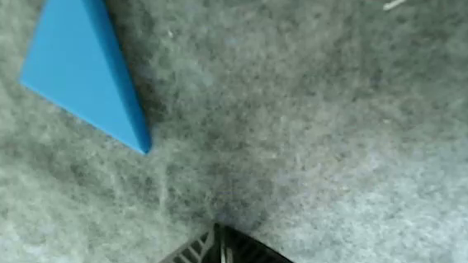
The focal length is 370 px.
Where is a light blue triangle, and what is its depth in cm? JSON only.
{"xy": [82, 63], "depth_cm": 8.5}
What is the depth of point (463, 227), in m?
0.11
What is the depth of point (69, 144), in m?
0.11
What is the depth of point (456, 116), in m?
0.09
